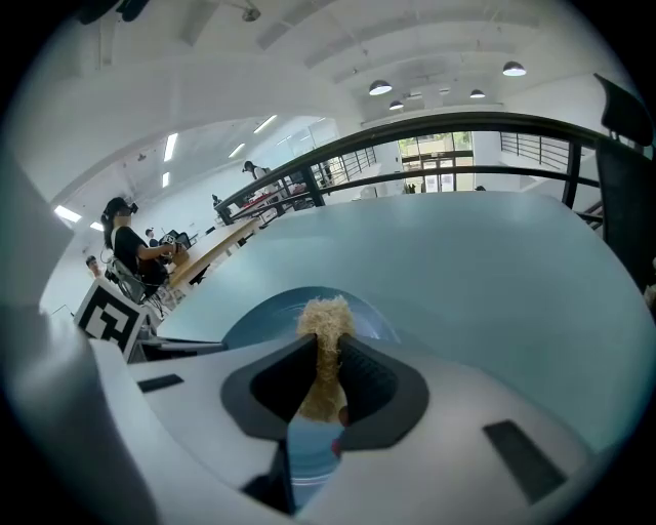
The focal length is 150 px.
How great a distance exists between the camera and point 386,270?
24.7 centimetres

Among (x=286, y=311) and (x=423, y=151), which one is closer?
(x=286, y=311)

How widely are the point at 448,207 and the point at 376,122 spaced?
6.673 m

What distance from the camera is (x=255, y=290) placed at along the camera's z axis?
0.331 m

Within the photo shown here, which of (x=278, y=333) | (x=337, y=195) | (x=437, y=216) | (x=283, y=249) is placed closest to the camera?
(x=278, y=333)

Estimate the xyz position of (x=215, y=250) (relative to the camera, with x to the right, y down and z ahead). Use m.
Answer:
(-0.795, -0.030, 0.938)

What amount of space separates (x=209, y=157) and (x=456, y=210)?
677.7 centimetres

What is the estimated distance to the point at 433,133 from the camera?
0.442 m

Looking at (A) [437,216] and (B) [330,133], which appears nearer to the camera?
(A) [437,216]

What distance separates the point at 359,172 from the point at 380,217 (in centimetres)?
521.3

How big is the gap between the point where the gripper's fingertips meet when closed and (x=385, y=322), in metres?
0.083

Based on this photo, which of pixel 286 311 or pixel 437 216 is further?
pixel 437 216

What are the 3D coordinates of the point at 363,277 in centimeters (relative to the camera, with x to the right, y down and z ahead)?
(6.0, 3.8, 25.3)

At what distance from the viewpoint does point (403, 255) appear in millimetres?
260

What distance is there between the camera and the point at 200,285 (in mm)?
470

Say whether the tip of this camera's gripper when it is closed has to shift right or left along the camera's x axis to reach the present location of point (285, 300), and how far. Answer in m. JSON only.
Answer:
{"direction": "left", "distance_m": 0.061}

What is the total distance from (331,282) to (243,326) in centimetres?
16.6

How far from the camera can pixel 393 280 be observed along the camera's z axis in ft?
0.739

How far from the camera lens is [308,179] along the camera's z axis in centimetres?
86.3

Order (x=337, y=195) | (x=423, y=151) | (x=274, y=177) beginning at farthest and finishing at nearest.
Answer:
(x=423, y=151) > (x=337, y=195) > (x=274, y=177)

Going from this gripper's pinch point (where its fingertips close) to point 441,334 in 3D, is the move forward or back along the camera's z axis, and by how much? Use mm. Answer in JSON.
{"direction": "forward", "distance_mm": 29}

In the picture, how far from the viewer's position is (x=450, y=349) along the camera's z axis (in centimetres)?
11.9

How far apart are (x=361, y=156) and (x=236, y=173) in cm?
484.7

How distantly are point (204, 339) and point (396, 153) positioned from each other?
6.930 m

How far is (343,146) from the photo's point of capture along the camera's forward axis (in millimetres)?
643

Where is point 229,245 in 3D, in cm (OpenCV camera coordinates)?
(-74.1, -7.0, 102.5)

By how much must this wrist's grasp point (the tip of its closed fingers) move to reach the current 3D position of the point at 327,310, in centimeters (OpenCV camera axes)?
(0.7, -1.0, 0.7)
